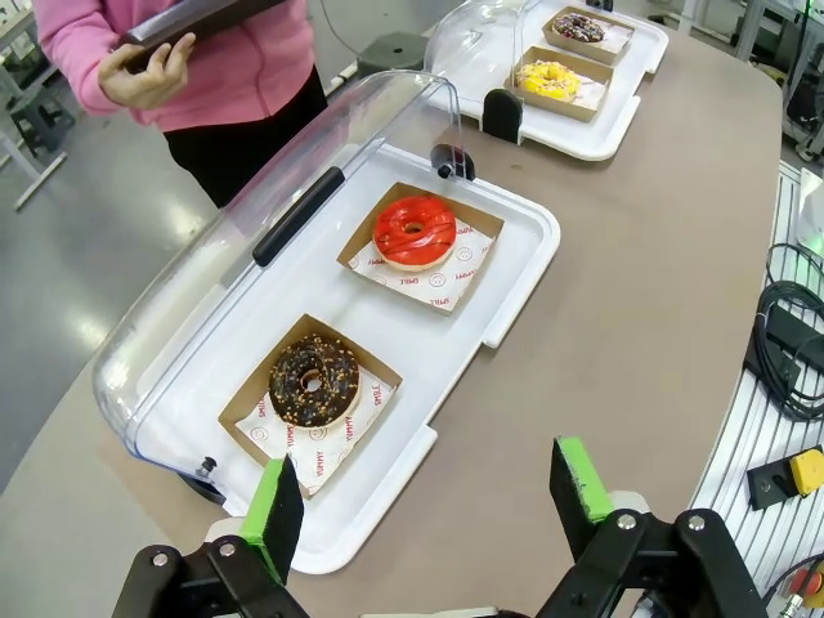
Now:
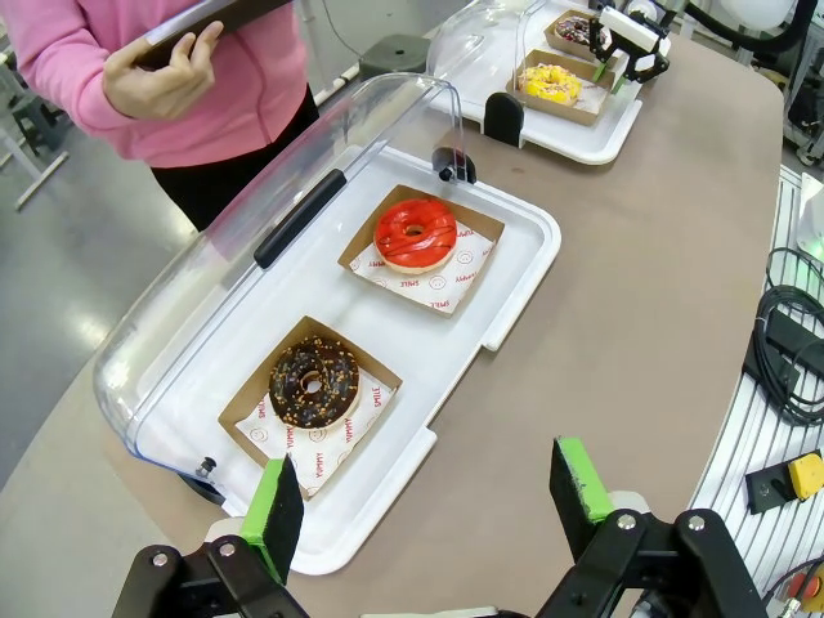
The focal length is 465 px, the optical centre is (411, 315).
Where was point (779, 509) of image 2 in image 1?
[781, 505]
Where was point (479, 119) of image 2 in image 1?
[478, 115]
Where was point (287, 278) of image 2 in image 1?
[286, 276]
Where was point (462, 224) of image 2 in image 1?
[462, 221]
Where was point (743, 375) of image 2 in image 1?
[744, 371]
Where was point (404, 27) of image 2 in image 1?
[402, 26]
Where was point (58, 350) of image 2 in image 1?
[58, 351]
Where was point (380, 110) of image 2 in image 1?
[378, 107]
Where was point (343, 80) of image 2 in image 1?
[341, 79]
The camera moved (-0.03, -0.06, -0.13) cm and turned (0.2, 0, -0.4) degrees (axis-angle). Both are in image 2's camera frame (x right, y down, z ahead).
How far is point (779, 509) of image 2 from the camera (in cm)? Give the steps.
Match in image 1: (781, 505)
Lens distortion: too large to triangulate
Depth by eye ≈ 46.5 cm
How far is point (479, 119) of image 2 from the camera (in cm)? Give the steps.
Match in image 1: (478, 115)
Lens distortion: too large to triangulate
Depth by eye ≈ 60.1 cm
